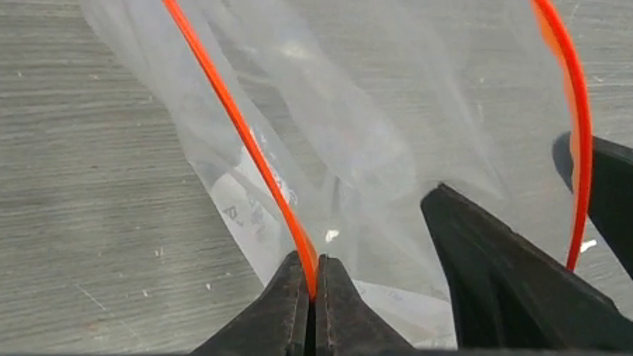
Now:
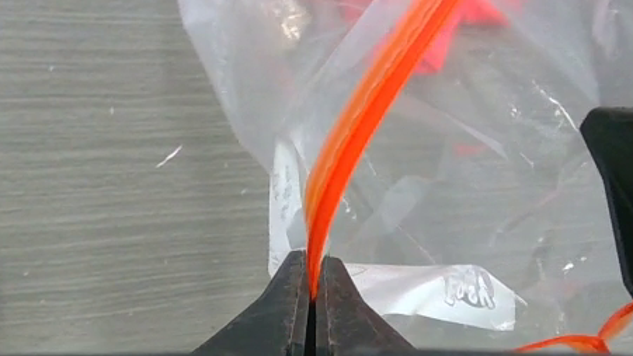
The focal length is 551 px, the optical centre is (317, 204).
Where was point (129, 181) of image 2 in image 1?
out of view
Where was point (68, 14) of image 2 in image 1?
out of view
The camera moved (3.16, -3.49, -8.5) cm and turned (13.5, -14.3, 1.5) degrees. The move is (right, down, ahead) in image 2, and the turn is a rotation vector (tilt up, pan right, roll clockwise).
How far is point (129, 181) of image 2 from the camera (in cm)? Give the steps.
Match in image 1: out of view, so can't triangulate
Depth ≈ 40.1 cm
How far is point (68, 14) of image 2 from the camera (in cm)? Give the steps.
Match in image 1: out of view, so can't triangulate
Depth ≈ 42.5 cm
